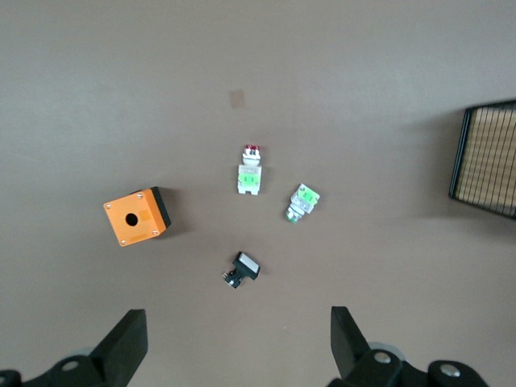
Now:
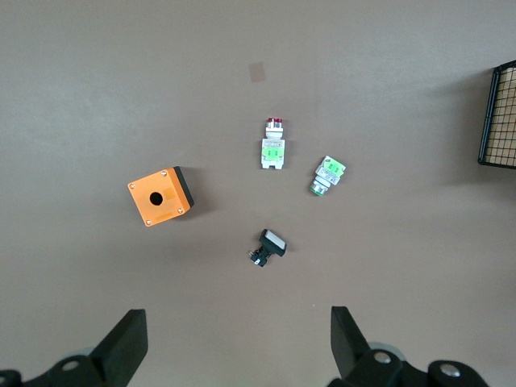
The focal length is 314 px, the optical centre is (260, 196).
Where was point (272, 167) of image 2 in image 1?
[248, 192]
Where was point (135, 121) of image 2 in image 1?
[116, 140]
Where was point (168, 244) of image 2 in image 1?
[144, 262]
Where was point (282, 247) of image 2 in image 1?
[255, 270]
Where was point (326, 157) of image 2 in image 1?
[301, 185]
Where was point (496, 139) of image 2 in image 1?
[465, 176]
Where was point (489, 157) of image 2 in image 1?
[459, 192]
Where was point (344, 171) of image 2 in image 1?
[318, 200]
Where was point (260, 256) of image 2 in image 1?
[233, 278]
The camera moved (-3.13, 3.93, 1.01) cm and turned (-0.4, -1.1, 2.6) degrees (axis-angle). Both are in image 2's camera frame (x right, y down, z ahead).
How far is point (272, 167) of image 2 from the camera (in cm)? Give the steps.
In image 1: (248, 192)
Lens distortion: small
With the camera's turn undone = (248, 192) rotated by (0.4, 1.1, -2.6) degrees = (254, 190)
Parallax in y = 190 - 167 = 23 px
Pixels from centre = 190 - 196 = -6 px
Depth = (focal length · move down - pixels from centre · move ahead) / parallax = (314 · 3.93 - (-6) · 1.01) / 23 = (1234.02 - (-6.06)) / 23 = 1240.08 / 23 = 53.9 cm
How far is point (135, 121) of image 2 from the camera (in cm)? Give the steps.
In image 1: (116, 140)
Lens distortion: small
With the camera's turn undone = (116, 140) rotated by (0.4, 1.1, -2.6) degrees = (121, 145)
Parallax in y = 145 - 121 = 24 px
Pixels from centre = 145 - 196 = -51 px
Depth = (focal length · move down - pixels from centre · move ahead) / parallax = (314 · 3.93 - (-51) · 1.01) / 24 = (1234.02 - (-51.51)) / 24 = 1285.53 / 24 = 53.6 cm
